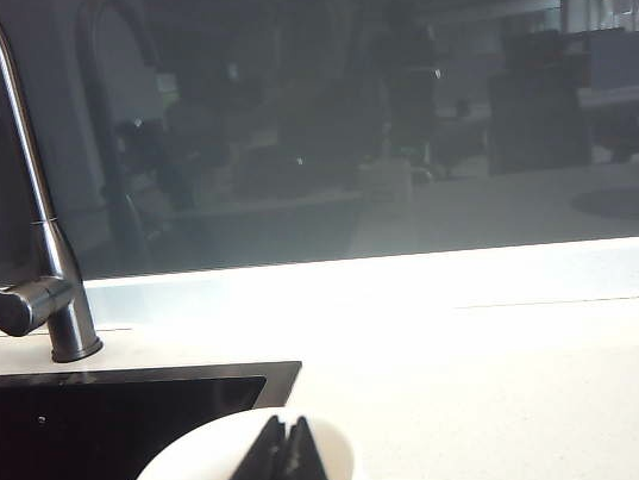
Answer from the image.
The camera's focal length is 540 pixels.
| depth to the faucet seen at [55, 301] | 20.8 inches. |
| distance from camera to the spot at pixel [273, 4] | 20.3 inches. |
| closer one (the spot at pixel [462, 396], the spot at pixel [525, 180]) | The spot at pixel [462, 396]. |
